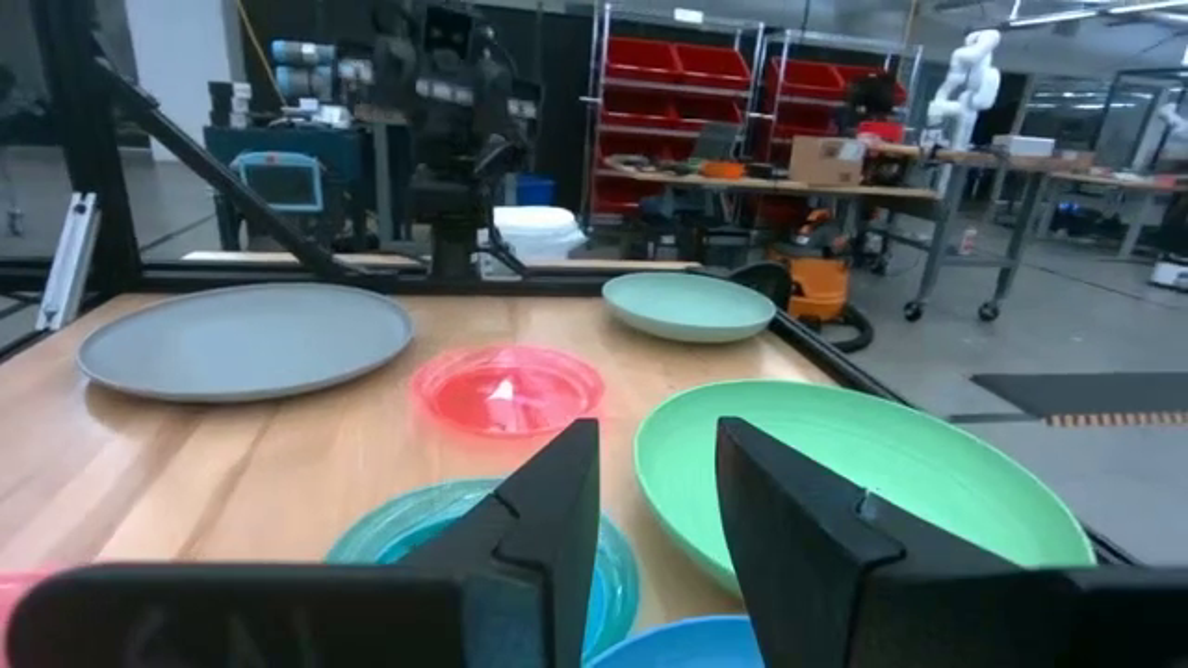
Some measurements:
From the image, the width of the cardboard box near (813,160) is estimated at 9.8 inches.
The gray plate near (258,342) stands 0.8 inches high.
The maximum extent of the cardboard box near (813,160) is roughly 15.5 inches.
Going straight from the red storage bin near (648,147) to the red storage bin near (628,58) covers 25.0 inches.
